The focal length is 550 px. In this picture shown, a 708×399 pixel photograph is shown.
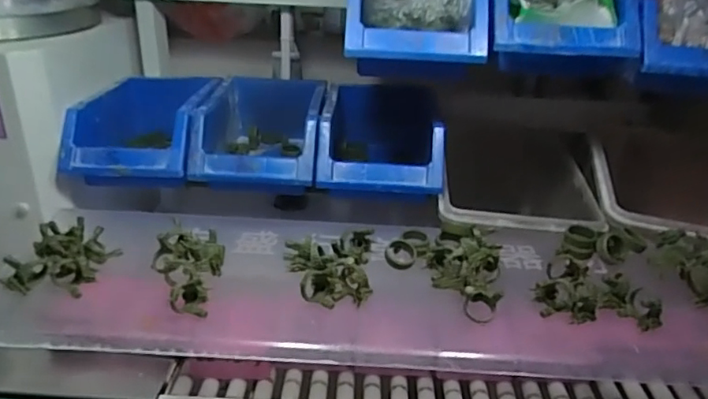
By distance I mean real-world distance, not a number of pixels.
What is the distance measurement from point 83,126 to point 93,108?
3.6cm

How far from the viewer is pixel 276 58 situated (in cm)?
65.7

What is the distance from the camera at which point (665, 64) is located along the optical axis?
45.6cm

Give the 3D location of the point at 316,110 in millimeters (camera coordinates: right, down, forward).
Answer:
(-38, -91, 559)

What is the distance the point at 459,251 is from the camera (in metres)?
0.437

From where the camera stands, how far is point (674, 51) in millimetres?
465

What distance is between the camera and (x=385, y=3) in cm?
49.5

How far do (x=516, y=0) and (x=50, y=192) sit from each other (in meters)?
0.474

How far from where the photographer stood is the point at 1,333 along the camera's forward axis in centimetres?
38.3

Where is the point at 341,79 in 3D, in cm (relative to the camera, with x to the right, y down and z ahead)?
(-1.7, -16.9, 77.5)

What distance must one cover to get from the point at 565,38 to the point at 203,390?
427 millimetres

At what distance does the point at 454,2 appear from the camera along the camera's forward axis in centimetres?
47.6

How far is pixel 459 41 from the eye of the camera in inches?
18.53

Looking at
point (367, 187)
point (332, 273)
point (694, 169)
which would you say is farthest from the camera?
point (694, 169)

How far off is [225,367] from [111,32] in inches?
16.17

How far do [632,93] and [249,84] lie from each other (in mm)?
450

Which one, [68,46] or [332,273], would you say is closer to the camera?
[332,273]

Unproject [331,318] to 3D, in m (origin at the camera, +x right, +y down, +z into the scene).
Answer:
(-0.020, 0.106, 0.493)

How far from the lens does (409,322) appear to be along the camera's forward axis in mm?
487

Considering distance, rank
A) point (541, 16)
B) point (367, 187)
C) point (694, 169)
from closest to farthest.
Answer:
point (541, 16)
point (367, 187)
point (694, 169)

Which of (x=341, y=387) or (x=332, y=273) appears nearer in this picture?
(x=332, y=273)

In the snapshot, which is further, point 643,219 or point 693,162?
point 693,162

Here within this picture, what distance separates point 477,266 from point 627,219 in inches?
6.92
